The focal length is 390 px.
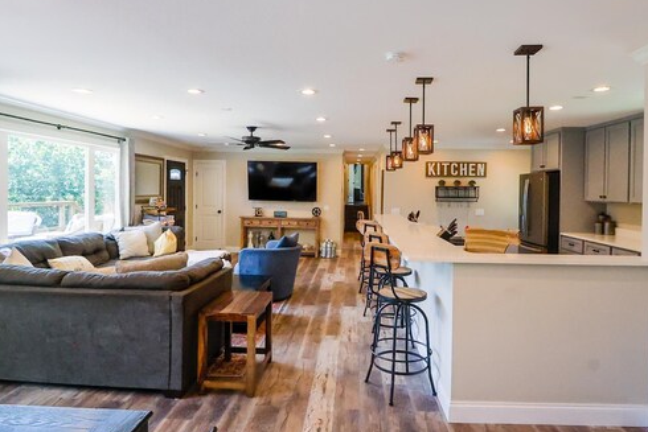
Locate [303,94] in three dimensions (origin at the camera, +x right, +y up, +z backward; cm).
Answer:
(-19, 115, -360)

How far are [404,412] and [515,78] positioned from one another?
258cm

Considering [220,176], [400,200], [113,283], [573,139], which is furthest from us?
[220,176]

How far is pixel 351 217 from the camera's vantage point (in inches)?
472

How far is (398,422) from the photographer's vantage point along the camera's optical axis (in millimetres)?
2473

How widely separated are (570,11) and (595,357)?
6.73 ft

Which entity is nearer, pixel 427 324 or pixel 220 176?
pixel 427 324

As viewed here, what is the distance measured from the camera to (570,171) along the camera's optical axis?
5080 mm

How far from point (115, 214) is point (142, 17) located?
4.83 meters

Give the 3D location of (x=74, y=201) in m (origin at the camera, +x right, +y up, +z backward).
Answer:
(-3.42, 0.21, -5.42)

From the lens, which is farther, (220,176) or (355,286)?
(220,176)

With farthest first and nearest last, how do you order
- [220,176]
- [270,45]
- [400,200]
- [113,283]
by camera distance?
[220,176] → [400,200] → [113,283] → [270,45]

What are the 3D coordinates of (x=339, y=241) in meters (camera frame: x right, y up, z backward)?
(0.35, -0.54, -8.58)

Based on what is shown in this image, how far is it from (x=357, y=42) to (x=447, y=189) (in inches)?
210

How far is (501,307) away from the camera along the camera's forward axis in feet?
8.04

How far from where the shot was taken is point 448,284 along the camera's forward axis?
2.56m

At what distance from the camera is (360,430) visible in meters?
2.39

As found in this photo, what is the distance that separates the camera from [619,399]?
95.2 inches

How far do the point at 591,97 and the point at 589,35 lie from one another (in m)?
1.68

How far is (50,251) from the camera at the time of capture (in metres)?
4.38

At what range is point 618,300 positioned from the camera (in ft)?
7.79

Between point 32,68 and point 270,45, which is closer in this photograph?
point 270,45

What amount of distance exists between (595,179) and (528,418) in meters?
3.64
